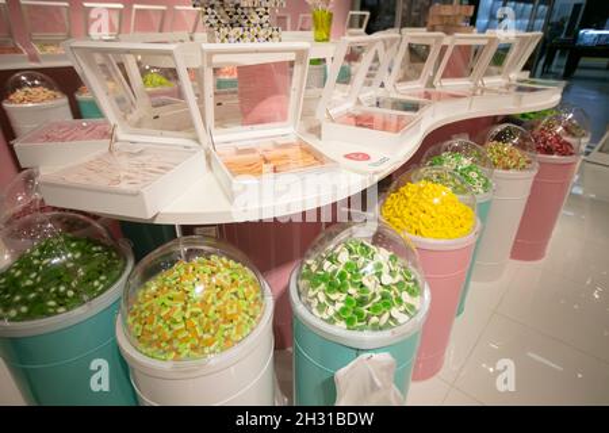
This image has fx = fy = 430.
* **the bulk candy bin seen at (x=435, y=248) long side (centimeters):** 73
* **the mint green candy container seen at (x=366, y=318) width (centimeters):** 40
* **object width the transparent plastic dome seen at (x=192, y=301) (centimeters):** 40
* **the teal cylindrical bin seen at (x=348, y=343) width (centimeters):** 46
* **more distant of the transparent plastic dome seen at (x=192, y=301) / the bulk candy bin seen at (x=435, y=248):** bulk candy bin
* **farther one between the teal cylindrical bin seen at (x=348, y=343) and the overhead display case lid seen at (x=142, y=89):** overhead display case lid
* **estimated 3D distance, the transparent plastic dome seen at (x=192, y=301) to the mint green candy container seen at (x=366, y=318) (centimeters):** 48
